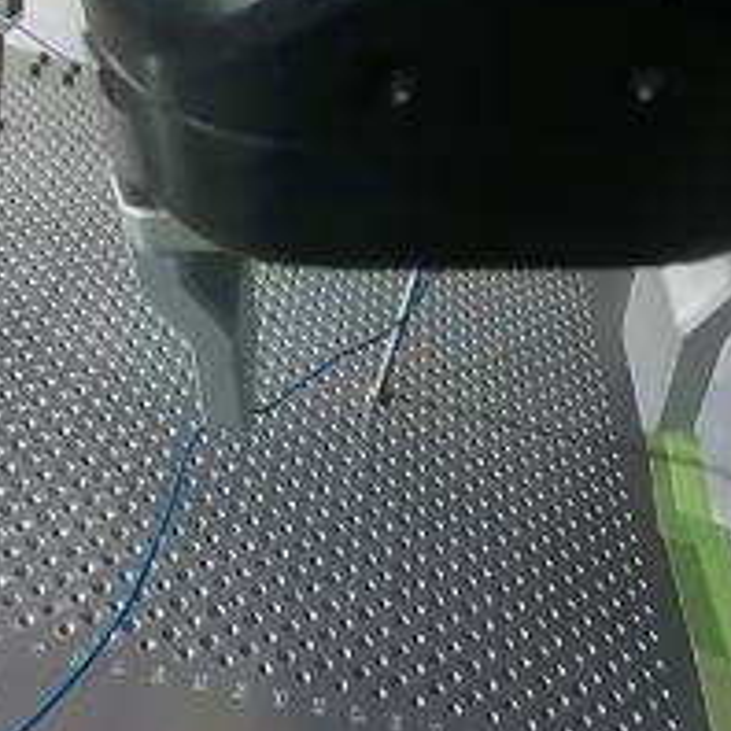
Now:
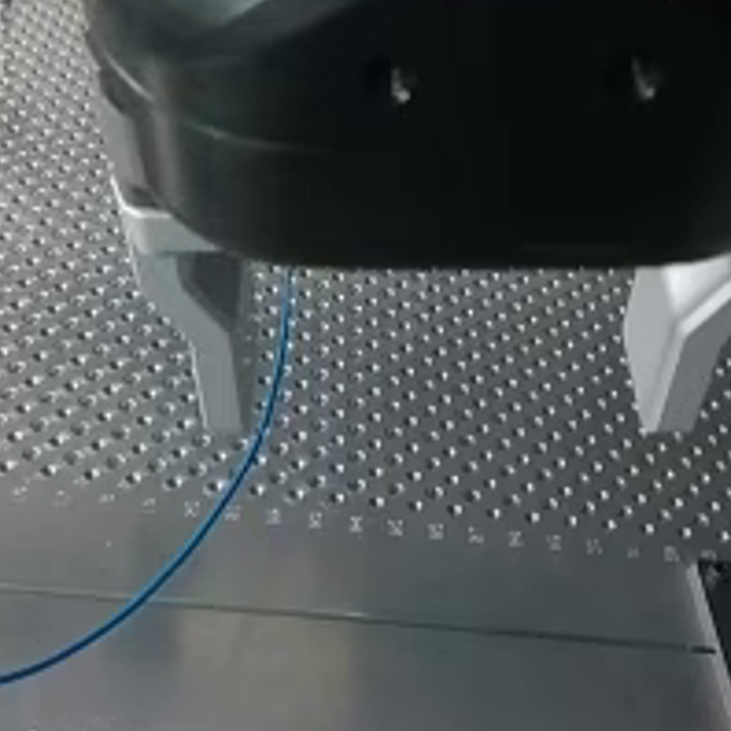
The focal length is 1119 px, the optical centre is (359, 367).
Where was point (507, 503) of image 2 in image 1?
[395, 684]
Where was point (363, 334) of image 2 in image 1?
[283, 494]
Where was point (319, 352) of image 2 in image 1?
[236, 508]
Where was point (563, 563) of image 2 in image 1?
out of view
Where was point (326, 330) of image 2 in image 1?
[247, 486]
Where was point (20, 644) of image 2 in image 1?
out of view
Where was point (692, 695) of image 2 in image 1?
out of view
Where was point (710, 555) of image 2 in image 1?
out of view
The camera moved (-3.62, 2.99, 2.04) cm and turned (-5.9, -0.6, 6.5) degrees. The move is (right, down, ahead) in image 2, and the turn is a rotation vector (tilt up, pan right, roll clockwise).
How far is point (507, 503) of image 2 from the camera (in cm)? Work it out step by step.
Same point in image 1: (395, 684)
Lens distortion: small
Without the rotation = (395, 684) rotated by (5.9, 0.6, -6.5) degrees = (434, 556)
Disparity in x = 434 - 507 = -73 px
Pixels from centre = 434 - 359 = 75 px
Depth = (focal length * move right - pixels from centre * move ahead) / disparity = (1119 * (-3.62) - 75 * 2.04) / (-73) = (-4050.78 - 153) / (-73) = -4203.78 / (-73) = 57.6 cm
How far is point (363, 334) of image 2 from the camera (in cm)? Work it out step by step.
Same point in image 1: (283, 494)
Lens distortion: small
Without the rotation = (283, 494) rotated by (5.9, 0.6, -6.5) degrees = (303, 385)
Disparity in x = 303 - 363 = -60 px
Pixels from centre = 303 - 359 = -56 px
Depth = (focal length * move right - pixels from centre * move ahead) / disparity = (1119 * (-3.62) - (-56) * 2.04) / (-60) = (-4050.78 - (-114.24)) / (-60) = -3936.54 / (-60) = 65.6 cm
